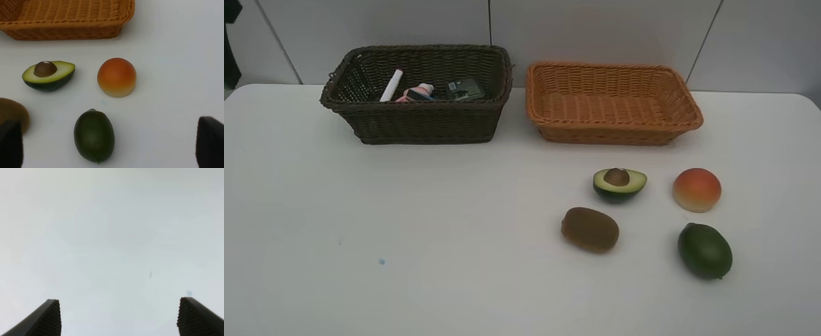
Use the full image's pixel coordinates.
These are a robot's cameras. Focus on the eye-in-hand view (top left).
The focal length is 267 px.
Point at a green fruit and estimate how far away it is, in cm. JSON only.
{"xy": [94, 135], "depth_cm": 35.1}
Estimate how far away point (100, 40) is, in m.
0.561
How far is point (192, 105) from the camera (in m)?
0.441
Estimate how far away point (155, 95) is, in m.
0.458
